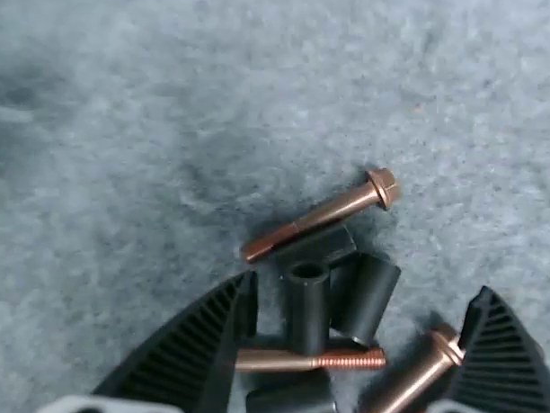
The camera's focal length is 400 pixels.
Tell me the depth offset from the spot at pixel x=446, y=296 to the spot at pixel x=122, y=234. About 2.9cm
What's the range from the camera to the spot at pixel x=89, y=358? About 18.0cm
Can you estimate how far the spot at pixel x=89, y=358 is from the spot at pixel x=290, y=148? About 13.0cm
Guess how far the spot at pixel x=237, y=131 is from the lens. About 20.2cm
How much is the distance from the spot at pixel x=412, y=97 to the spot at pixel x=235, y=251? About 11.2cm
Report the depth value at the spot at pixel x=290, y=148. About 19.6cm
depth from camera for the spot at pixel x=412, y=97 About 19.4cm
